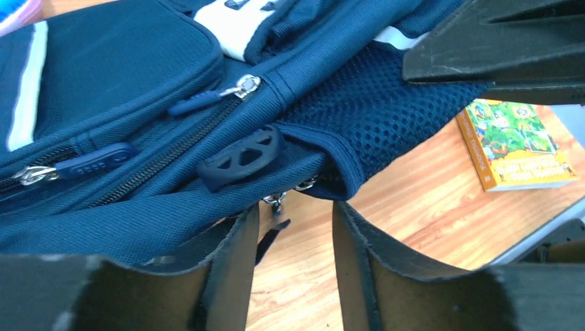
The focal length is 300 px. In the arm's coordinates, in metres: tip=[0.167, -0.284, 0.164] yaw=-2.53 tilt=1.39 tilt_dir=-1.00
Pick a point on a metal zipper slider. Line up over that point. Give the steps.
Metal zipper slider: at (203, 99)
Where the gripper would land: (295, 203)
Offset right in the picture ≈ -0.048 m
Offset up in the picture ≈ 0.027 m
Picture right, in the arm's axes = (cos(yaw), sin(yaw)) = (cos(-2.53), sin(-2.53)) = (-0.819, -0.574)
Picture up, in the arm's axes = (-sin(yaw), cos(yaw)) = (0.574, -0.819)
Move = offset right * picture right + offset up * picture up = -0.048 * (-0.819, -0.574) + 0.027 * (0.574, -0.819) = (0.055, 0.005) m
Target = tip + move = (0.167, -0.284) + (0.055, 0.005) = (0.222, -0.279) m
Distance to move = sqrt(0.055^2 + 0.005^2) = 0.055 m
Already lined up (within 0.02 m)? 0.055 >= 0.02, so no
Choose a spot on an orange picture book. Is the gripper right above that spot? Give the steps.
Orange picture book: at (521, 162)
Where the gripper would land: (295, 203)
Offset right in the picture ≈ 0.350 m
Offset up in the picture ≈ 0.145 m
Picture right, in the arm's axes = (cos(yaw), sin(yaw)) = (cos(-2.53), sin(-2.53)) = (-0.819, -0.574)
Picture up, in the arm's axes = (-sin(yaw), cos(yaw)) = (0.574, -0.819)
Move = offset right * picture right + offset up * picture up = 0.350 * (-0.819, -0.574) + 0.145 * (0.574, -0.819) = (-0.203, -0.320) m
Target = tip + move = (0.167, -0.284) + (-0.203, -0.320) = (-0.036, -0.604) m
Distance to move = sqrt((-0.203)^2 + (-0.320)^2) = 0.379 m
Lined up (within 0.02 m)? 0.379 >= 0.02, so no
